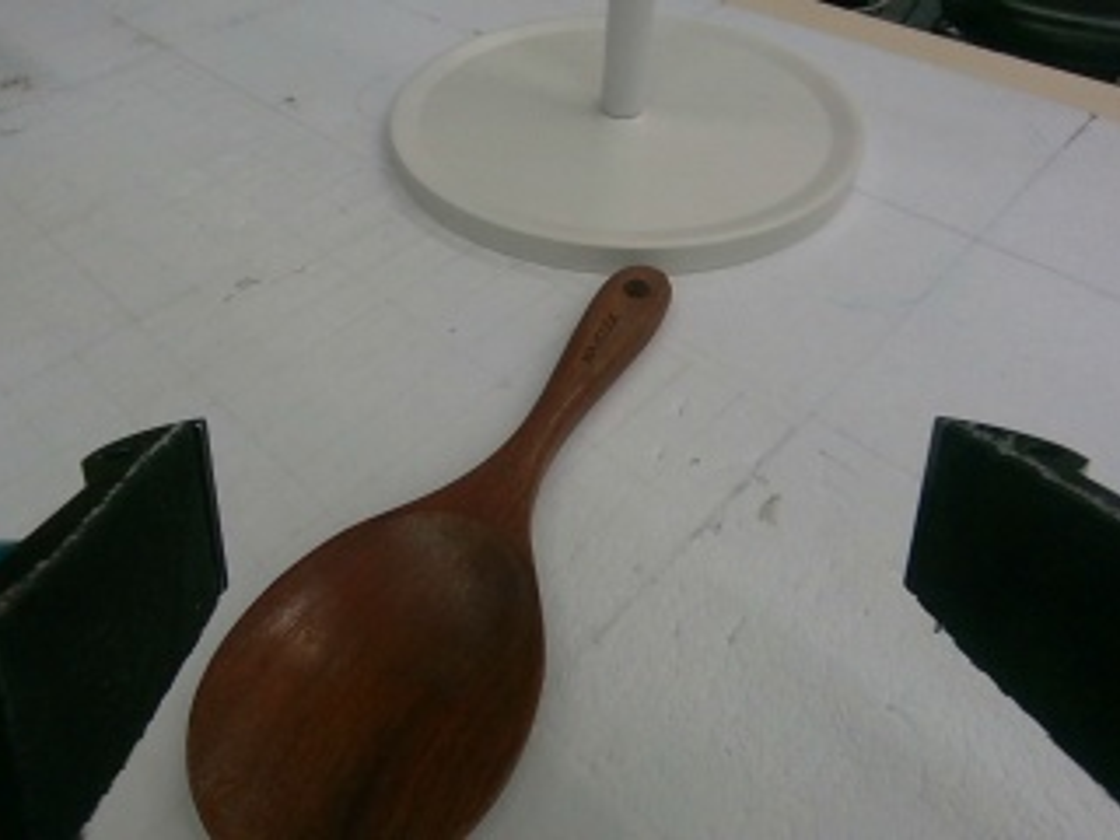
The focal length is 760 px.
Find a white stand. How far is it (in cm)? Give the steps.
Position in the image: (600, 166)
Edges: (393, 136), (859, 136)
Span in pixels = 859 − 393 = 466 px
True span ≈ 19.7 cm
Distance from the camera = focal length × true span / span in pixels = 760 × 19.7 / 466 = 32.1 cm
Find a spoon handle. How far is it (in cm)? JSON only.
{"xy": [614, 330], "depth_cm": 24.1}
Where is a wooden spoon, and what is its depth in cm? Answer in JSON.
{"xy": [365, 698], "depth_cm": 15.8}
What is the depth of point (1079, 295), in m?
0.26
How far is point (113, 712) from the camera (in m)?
0.07
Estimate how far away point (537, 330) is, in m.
0.26
